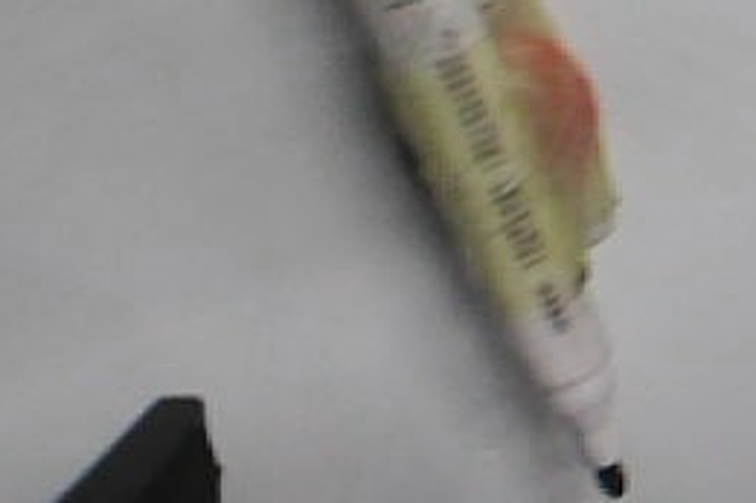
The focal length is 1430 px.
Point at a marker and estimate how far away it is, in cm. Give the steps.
Location: (431, 45)
Opposite edges: (400, 125), (506, 79)
Apparent size = sqrt((506 - 400)**2 + (125 - 79)**2) = 116 px
Real size ~ 1.7 cm
Distance = focal length * real size / apparent size = 1430 * 1.7 / 116 = 21.0 cm
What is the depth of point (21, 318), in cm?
22.7
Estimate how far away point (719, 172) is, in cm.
23.6
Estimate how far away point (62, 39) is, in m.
0.215
